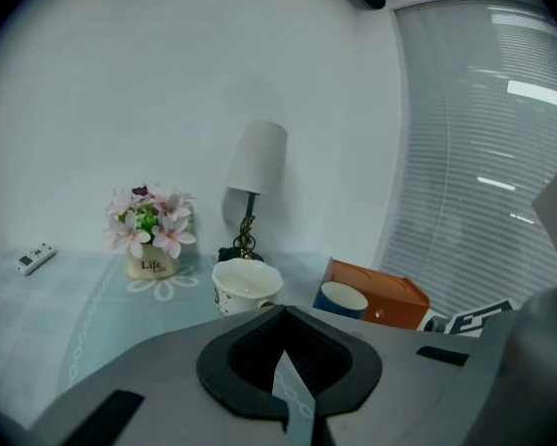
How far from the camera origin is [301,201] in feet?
1.93

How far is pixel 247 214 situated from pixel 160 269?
0.24 meters

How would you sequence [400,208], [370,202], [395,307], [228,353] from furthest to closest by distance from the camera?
1. [370,202]
2. [400,208]
3. [395,307]
4. [228,353]

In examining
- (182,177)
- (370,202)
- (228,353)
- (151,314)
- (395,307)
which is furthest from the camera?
(370,202)

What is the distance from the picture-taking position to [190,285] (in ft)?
0.87

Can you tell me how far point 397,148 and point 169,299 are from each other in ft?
2.59

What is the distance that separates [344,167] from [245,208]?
463mm

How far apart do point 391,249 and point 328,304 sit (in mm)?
462

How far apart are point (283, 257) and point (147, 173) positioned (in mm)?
483

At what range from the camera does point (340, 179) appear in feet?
2.07

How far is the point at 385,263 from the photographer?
1.582ft

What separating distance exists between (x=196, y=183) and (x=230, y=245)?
214mm

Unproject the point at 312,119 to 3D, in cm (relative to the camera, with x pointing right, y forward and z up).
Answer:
(12.9, 51.9, 40.4)

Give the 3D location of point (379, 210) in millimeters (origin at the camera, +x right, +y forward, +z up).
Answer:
(374, 502, 53)

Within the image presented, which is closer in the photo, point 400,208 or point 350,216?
point 400,208

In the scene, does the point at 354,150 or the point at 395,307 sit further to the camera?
the point at 354,150

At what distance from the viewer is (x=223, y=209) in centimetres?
42.8

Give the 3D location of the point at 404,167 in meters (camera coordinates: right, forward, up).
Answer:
(0.447, 0.435, 0.208)

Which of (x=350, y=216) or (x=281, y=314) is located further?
(x=350, y=216)

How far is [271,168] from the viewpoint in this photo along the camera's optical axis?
1.076ft

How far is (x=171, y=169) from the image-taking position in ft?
1.05

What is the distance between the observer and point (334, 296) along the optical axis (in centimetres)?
18.4

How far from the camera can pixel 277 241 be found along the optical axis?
57.0cm
